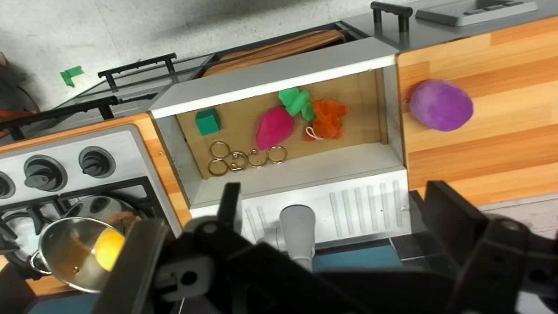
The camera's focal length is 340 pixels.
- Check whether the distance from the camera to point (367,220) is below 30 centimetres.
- no
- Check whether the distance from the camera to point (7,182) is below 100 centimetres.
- yes
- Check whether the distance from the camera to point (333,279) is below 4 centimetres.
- no
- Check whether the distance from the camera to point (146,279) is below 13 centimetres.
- yes
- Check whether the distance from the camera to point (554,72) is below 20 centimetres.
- no
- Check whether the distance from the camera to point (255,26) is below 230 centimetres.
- yes
